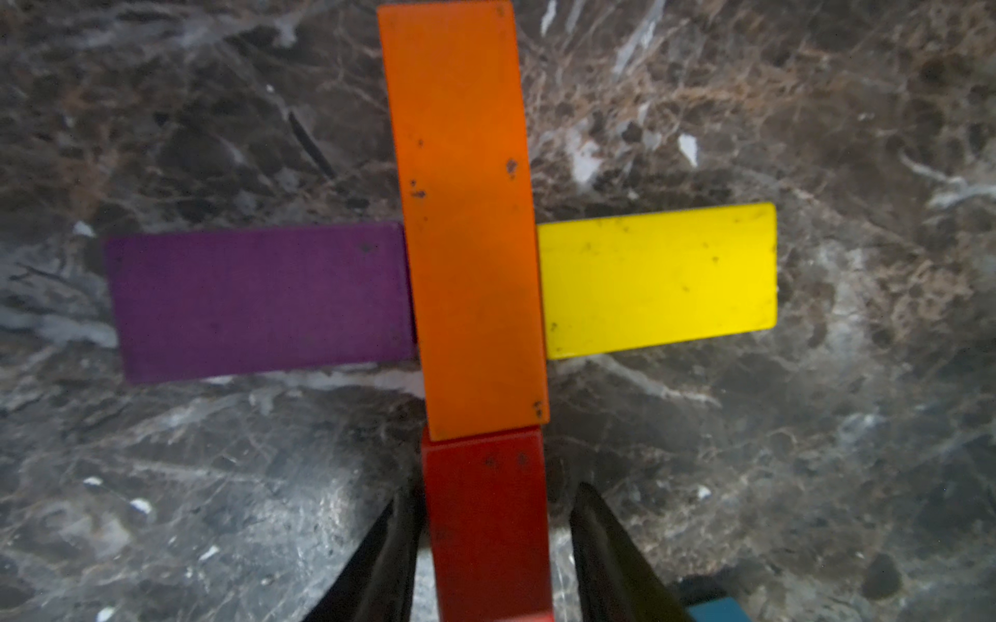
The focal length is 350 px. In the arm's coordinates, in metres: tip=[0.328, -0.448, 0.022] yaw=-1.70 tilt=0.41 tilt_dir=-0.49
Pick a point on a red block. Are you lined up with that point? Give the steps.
Red block: at (486, 537)
Going straight down, the gripper lands at: (489, 499)
Error right in the picture ≈ -0.003 m
Error up in the picture ≈ -0.001 m
Picture right, in the arm's axes = (cos(yaw), sin(yaw)) = (cos(-1.70), sin(-1.70)) = (-0.129, -0.992)
Picture up, in the arm's axes = (-sin(yaw), cos(yaw)) = (0.992, -0.129)
Move = error right × picture right + error up × picture up = -0.003 × (-0.129, -0.992) + (-0.001) × (0.992, -0.129) = (-0.001, 0.003) m
Goal = tip + move = (0.328, -0.448) + (-0.001, 0.003) = (0.327, -0.445) m
Length of the move = √((-0.001)² + 0.003²) = 0.003 m
Lined up (within 0.02 m)? 0.003 < 0.02, so yes
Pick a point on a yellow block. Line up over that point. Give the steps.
Yellow block: at (657, 281)
Going straight down, the gripper lands at: (489, 499)
Error right in the picture ≈ 0.038 m
Error up in the picture ≈ 0.055 m
Picture right, in the arm's axes = (cos(yaw), sin(yaw)) = (cos(-1.70), sin(-1.70)) = (-0.129, -0.992)
Picture up, in the arm's axes = (-sin(yaw), cos(yaw)) = (0.992, -0.129)
Move = error right × picture right + error up × picture up = 0.038 × (-0.129, -0.992) + 0.055 × (0.992, -0.129) = (0.050, -0.045) m
Goal = tip + move = (0.328, -0.448) + (0.050, -0.045) = (0.378, -0.493) m
Length of the move = √(0.050² + (-0.045)²) = 0.067 m
Lined up before the move (within 0.02 m)? 0.067 ≥ 0.02, so no
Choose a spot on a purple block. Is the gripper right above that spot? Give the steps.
Purple block: at (258, 301)
Going straight down, the gripper lands at: (489, 499)
Error right in the picture ≈ -0.051 m
Error up in the picture ≈ 0.053 m
Picture right, in the arm's axes = (cos(yaw), sin(yaw)) = (cos(-1.70), sin(-1.70)) = (-0.129, -0.992)
Picture up, in the arm's axes = (-sin(yaw), cos(yaw)) = (0.992, -0.129)
Move = error right × picture right + error up × picture up = -0.051 × (-0.129, -0.992) + 0.053 × (0.992, -0.129) = (0.059, 0.044) m
Goal = tip + move = (0.328, -0.448) + (0.059, 0.044) = (0.387, -0.404) m
Length of the move = √(0.059² + 0.044²) = 0.074 m
Lined up (within 0.02 m)? 0.074 ≥ 0.02, so no
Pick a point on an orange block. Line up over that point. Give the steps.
Orange block: at (462, 216)
Going straight down, the gripper lands at: (489, 499)
Error right in the picture ≈ -0.008 m
Error up in the picture ≈ 0.070 m
Picture right, in the arm's axes = (cos(yaw), sin(yaw)) = (cos(-1.70), sin(-1.70)) = (-0.129, -0.992)
Picture up, in the arm's axes = (-sin(yaw), cos(yaw)) = (0.992, -0.129)
Move = error right × picture right + error up × picture up = -0.008 × (-0.129, -0.992) + 0.070 × (0.992, -0.129) = (0.070, -0.001) m
Goal = tip + move = (0.328, -0.448) + (0.070, -0.001) = (0.398, -0.449) m
Length of the move = √(0.070² + (-0.001)²) = 0.070 m
Lined up before the move (within 0.02 m)? 0.070 ≥ 0.02, so no
